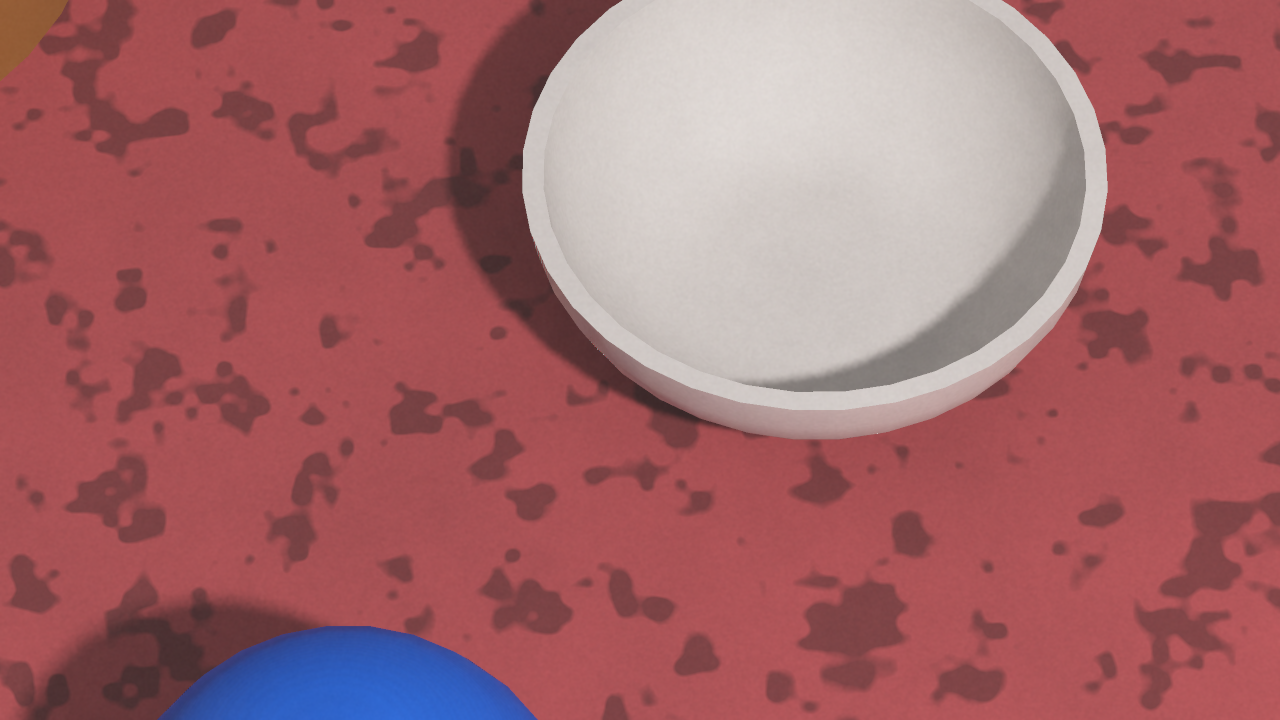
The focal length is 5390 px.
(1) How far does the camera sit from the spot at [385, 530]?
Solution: The estimated depth of the spot at [385, 530] from the camera is 754mm.
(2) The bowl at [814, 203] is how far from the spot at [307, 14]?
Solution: The bowl at [814, 203] lies at a distance from the spot at [307, 14] of about 85mm.
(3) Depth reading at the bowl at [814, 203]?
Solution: Relative to the camera, the bowl at [814, 203] sits at a depth of 782mm.
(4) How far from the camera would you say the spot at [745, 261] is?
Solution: The spot at [745, 261] lies at roughly 776mm from the camera.
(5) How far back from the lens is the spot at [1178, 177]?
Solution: The depth at the spot at [1178, 177] is 789mm.
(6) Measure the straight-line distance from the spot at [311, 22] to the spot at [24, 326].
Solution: As the crow flies, the spot at [311, 22] to the spot at [24, 326] is 68mm.
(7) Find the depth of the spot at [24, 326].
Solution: In this image, the depth of the spot at [24, 326] is roughly 775mm.
